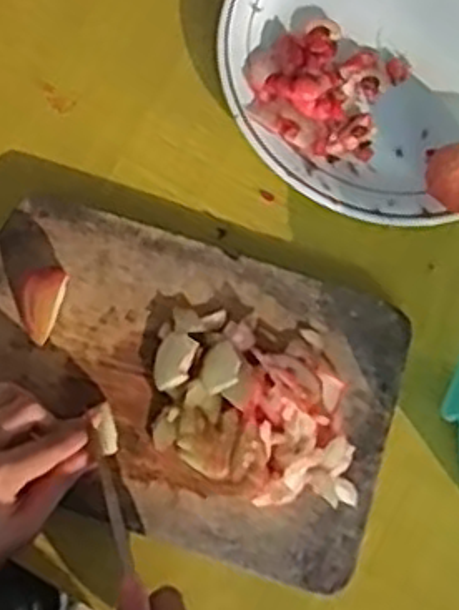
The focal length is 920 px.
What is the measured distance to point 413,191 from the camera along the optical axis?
1.914 ft

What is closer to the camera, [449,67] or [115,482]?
[115,482]

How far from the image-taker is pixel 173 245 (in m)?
0.566

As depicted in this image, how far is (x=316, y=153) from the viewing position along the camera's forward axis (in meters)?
0.578

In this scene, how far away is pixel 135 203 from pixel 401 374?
0.191m

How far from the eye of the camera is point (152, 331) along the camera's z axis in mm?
557

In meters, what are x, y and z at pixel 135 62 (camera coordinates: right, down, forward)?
(-0.062, -0.160, 0.595)

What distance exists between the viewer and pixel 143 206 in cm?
58.5

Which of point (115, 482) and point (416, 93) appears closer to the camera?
point (115, 482)

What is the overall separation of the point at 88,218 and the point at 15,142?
0.241 feet

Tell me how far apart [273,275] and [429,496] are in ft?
0.510

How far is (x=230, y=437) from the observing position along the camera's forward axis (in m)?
0.545

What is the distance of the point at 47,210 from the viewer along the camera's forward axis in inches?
21.98

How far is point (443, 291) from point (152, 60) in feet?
0.778

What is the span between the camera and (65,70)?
1.927ft

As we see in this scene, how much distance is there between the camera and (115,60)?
0.593 metres

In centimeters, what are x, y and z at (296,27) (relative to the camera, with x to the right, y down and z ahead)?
(4.5, -18.2, 59.3)

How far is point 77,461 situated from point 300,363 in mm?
139

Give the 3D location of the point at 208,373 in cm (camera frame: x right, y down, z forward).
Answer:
(-1.3, 3.7, 54.1)

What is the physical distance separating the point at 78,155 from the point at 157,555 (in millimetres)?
244
